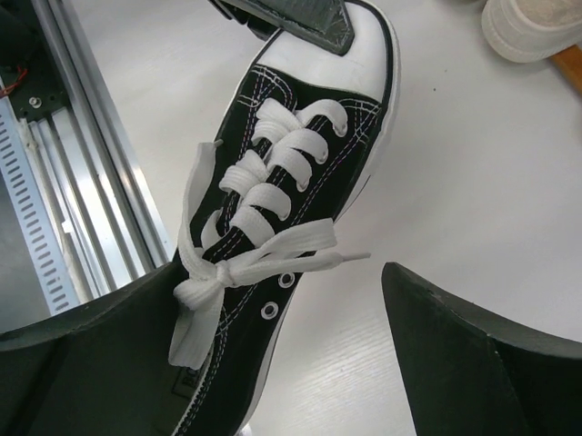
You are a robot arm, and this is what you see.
- In standard pixel coordinates, does the white sneaker at 526,31 have a smaller x-coordinate than the black canvas sneaker at 300,144?
- no
- If a person looks straight into the lens, is the black canvas sneaker at 300,144 on their right side relative to the white sneaker at 526,31?
- yes
- Ranked by vertical place in the image, with rank 1 nearest the top edge, which of the black canvas sneaker at 300,144 or the white sneaker at 526,31 has the lower-numbered rank?
- the white sneaker
- If a depth map placed the black canvas sneaker at 300,144 at the distance where the white sneaker at 526,31 really is, would the mapped distance for the black canvas sneaker at 300,144 be too high or too low?
- too high
